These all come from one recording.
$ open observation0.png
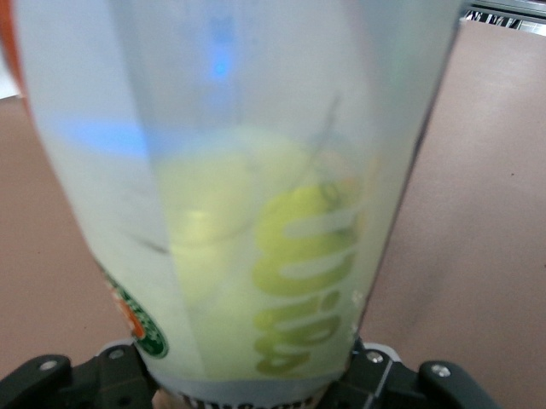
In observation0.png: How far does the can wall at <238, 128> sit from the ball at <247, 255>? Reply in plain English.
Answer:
It comes to 2.8 cm.
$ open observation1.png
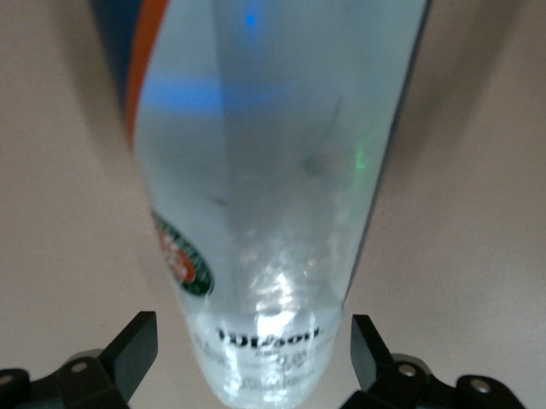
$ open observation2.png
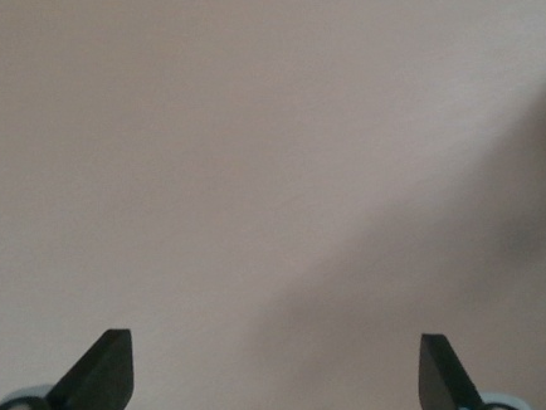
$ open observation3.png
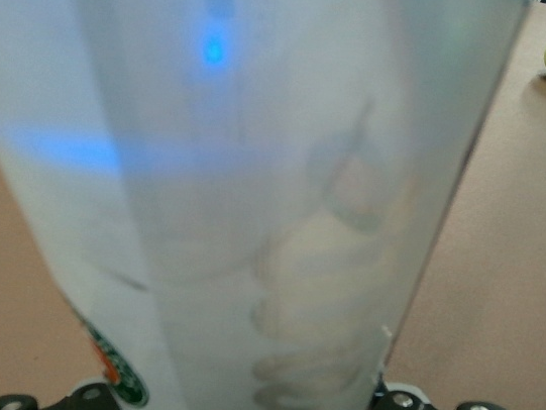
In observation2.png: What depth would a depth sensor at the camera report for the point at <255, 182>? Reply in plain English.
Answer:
Estimated at 29.0 cm.
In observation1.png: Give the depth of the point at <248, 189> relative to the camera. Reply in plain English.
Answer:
6.9 cm, roughly.
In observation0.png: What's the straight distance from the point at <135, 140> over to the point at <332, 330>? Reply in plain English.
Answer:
I'd say 6.9 cm.
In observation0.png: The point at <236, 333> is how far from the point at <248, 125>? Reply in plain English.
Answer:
The distance is about 5.1 cm.
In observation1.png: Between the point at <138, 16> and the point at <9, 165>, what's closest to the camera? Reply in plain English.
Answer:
Should be the point at <138, 16>.
